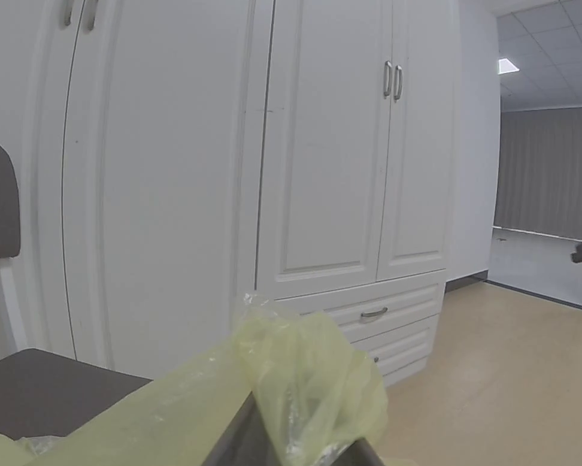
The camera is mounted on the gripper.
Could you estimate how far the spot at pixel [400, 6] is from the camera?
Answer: Approx. 79.9 centimetres.
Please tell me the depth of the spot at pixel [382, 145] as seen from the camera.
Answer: Approx. 84.4 centimetres.
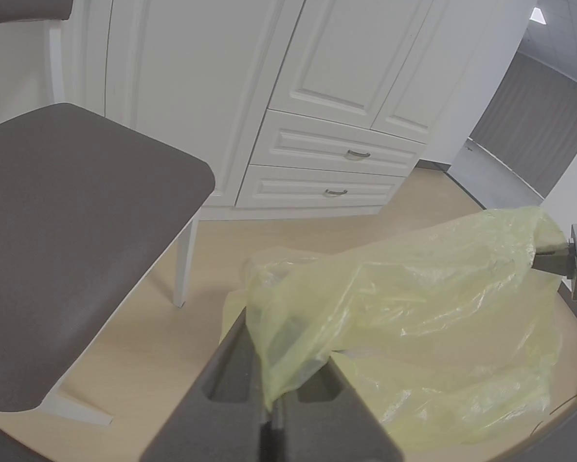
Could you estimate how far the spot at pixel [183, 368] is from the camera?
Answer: Approx. 53.7 centimetres.
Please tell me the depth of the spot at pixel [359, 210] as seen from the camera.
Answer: Approx. 119.5 centimetres.
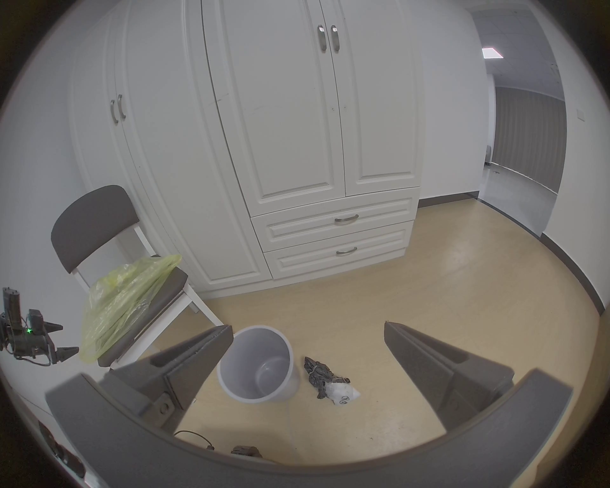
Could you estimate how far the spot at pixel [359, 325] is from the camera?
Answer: Approx. 64.9 centimetres.
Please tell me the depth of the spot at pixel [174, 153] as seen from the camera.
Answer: Approx. 44.3 centimetres.
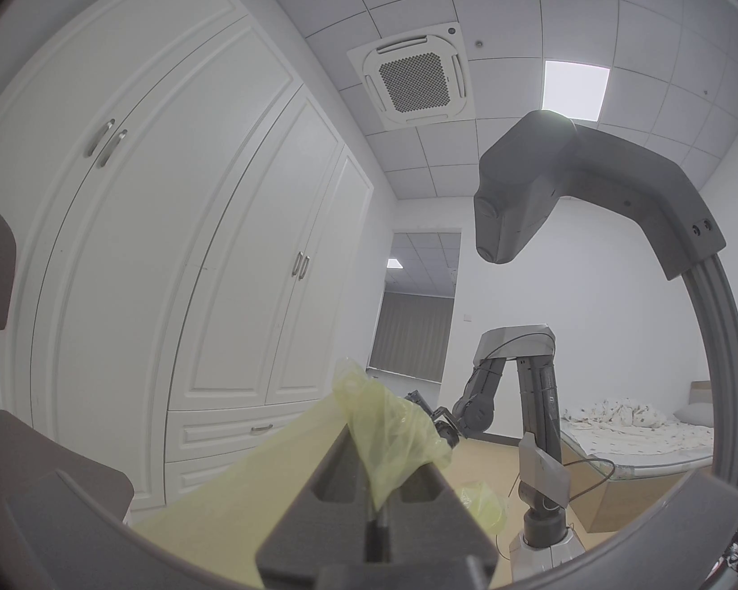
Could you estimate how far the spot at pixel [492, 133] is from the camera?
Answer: Approx. 181.0 centimetres.
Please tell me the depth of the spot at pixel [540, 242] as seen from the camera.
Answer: Approx. 226.5 centimetres.
